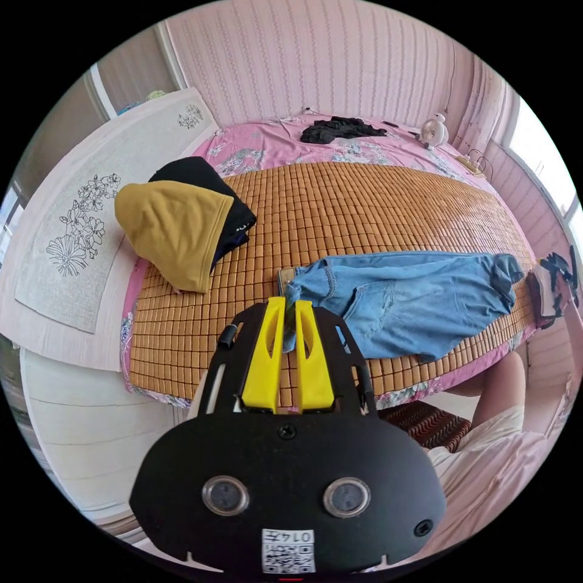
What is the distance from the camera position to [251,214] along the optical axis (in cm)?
54.1

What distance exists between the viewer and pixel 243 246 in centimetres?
60.9

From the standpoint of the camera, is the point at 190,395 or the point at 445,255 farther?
the point at 445,255

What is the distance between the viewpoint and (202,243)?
1.491ft

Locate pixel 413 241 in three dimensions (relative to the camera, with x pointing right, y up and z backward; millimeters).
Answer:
(471, 221, -567)

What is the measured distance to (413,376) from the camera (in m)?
0.40

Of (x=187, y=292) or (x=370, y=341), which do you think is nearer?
(x=370, y=341)

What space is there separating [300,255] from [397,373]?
1.577 ft

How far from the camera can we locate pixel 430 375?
0.39 metres

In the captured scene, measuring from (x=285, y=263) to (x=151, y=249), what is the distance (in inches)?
18.23

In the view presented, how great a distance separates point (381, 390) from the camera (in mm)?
402

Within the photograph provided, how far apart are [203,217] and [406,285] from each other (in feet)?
2.13

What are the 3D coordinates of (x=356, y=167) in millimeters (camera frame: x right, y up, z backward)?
(342, 731, -769)

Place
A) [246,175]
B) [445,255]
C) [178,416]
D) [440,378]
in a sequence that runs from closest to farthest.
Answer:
[440,378] → [445,255] → [246,175] → [178,416]

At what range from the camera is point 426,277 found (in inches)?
18.46

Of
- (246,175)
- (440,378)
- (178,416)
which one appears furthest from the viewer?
(178,416)

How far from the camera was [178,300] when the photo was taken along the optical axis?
0.54 metres

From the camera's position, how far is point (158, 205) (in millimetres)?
367

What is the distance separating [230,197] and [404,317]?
63.5 cm

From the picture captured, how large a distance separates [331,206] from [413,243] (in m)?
0.37

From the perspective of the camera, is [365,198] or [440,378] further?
[365,198]

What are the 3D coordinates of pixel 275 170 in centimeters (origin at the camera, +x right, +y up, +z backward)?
(-11.3, 70.7, -80.2)

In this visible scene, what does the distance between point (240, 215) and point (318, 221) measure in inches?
11.53
